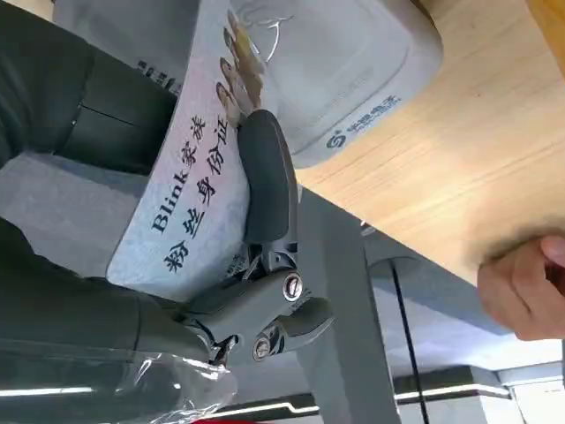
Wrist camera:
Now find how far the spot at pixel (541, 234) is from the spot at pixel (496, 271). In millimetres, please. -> 51 mm
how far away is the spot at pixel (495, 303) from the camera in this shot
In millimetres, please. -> 385 mm
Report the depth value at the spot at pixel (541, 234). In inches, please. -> 14.2 in
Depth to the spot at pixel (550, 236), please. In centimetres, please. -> 33.7 cm
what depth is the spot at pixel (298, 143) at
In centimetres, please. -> 16.9 cm
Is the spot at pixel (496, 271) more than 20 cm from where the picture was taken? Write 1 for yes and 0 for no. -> 1
